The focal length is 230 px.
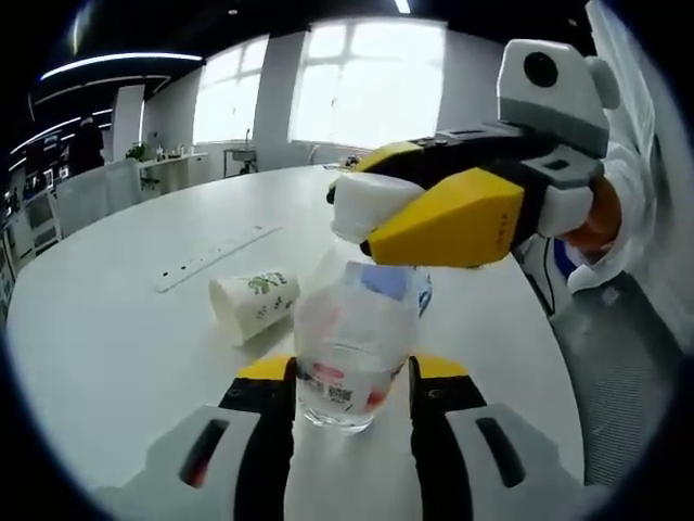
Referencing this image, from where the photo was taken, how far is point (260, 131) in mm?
2625

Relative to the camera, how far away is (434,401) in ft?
0.23

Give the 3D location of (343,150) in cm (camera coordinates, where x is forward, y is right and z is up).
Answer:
(239.5, -11.5, 121.4)

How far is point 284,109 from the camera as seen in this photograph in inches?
93.96

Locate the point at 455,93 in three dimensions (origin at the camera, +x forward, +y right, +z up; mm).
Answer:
(1704, 1042, 1658)

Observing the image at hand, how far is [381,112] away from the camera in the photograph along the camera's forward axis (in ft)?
6.90

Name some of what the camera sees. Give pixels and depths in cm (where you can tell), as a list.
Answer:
- clear plastic bottle [352,347]
- white table [98,337]
- white cap [363,206]: 6.7 cm
- long white power strip [211,258]: 32.5 cm
- paper cup [255,304]: 18.8 cm

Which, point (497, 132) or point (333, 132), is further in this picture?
point (333, 132)

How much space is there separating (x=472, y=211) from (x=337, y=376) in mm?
82

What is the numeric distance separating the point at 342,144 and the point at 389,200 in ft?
8.71

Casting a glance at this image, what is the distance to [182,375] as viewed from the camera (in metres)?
0.15

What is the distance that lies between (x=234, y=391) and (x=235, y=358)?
5.40 inches

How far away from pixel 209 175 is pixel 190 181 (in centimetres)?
37.4

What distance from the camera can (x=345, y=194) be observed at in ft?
0.23

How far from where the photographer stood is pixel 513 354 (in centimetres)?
22.5

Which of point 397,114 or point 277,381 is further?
point 397,114

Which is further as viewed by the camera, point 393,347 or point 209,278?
point 209,278

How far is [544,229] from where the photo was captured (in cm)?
6.1
